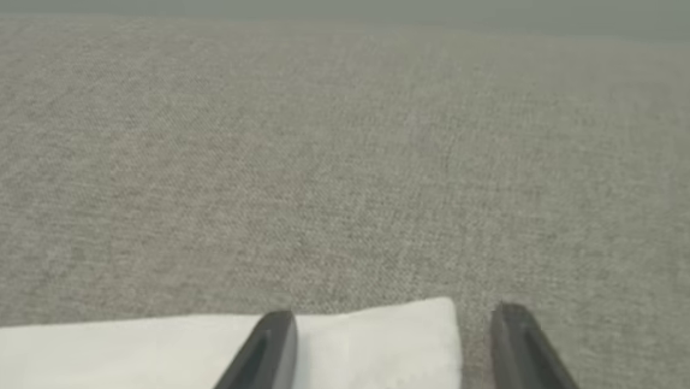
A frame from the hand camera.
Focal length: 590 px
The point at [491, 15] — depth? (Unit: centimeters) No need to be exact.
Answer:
roughly 46 cm
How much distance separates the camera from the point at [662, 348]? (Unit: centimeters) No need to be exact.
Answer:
roughly 12 cm
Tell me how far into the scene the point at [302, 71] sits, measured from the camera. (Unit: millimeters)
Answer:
roughly 208 mm
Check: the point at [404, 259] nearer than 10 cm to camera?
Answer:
no
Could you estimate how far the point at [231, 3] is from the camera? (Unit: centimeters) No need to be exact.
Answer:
roughly 53 cm
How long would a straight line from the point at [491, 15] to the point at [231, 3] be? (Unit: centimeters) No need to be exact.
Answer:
roughly 22 cm
